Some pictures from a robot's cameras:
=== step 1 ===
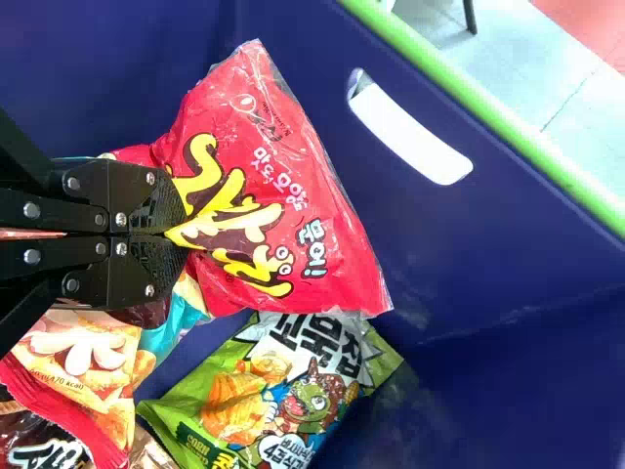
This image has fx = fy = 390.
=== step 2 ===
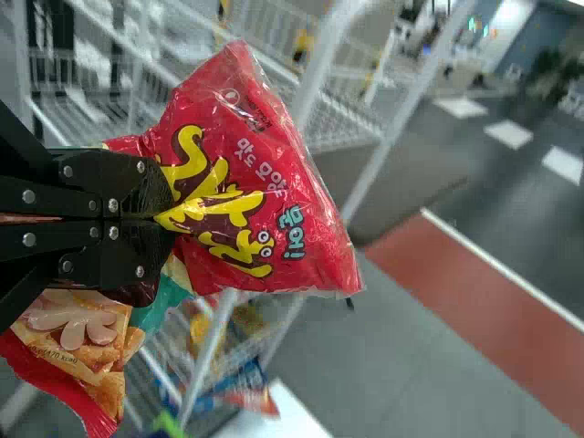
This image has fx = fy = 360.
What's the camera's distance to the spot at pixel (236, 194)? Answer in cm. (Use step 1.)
20.7

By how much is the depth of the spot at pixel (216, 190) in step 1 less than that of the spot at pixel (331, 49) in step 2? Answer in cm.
9.5

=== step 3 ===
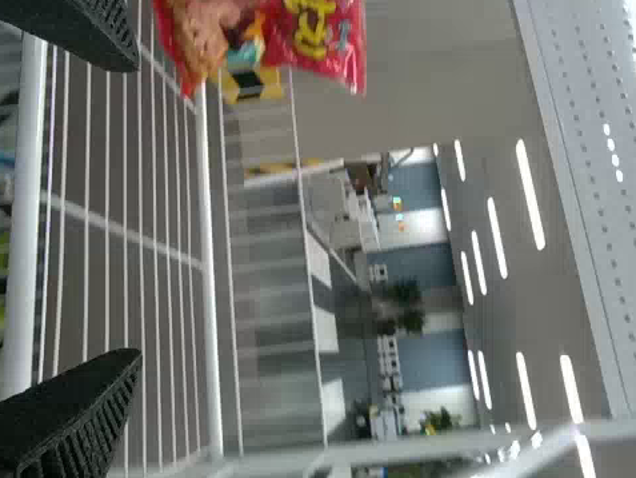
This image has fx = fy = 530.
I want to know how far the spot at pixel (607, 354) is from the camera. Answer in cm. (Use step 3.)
44.4

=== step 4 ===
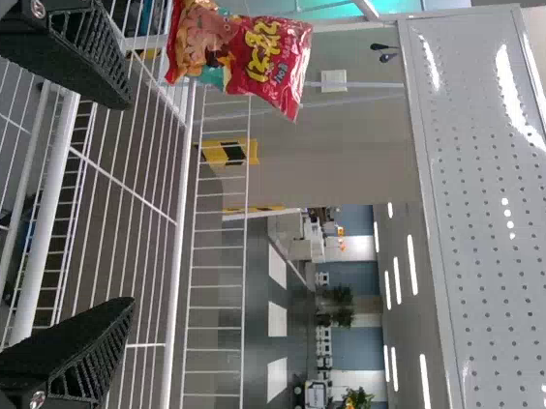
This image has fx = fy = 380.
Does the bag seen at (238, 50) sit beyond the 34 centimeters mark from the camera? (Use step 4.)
yes

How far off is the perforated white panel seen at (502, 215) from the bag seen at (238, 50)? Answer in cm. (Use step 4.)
42.5

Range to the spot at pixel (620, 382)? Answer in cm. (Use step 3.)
43.9

